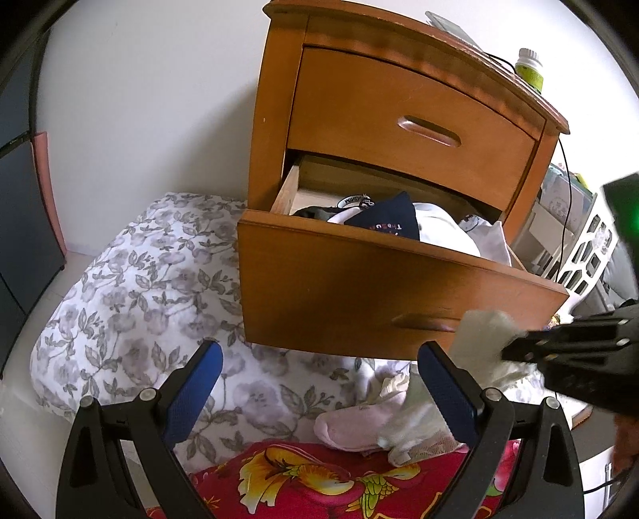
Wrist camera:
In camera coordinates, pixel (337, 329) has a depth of 22.5 centimetres.
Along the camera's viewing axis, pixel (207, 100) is 52.8 centimetres out.
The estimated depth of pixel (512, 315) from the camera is 20.6 centimetres.
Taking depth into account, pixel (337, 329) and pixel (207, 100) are 72.4 centimetres apart.
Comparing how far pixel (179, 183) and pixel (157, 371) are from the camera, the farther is pixel (179, 183).
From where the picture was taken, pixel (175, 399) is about 6.4 centimetres away.
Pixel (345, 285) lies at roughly 18.6 centimetres from the camera.
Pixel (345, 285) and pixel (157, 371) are 32.3 centimetres apart.
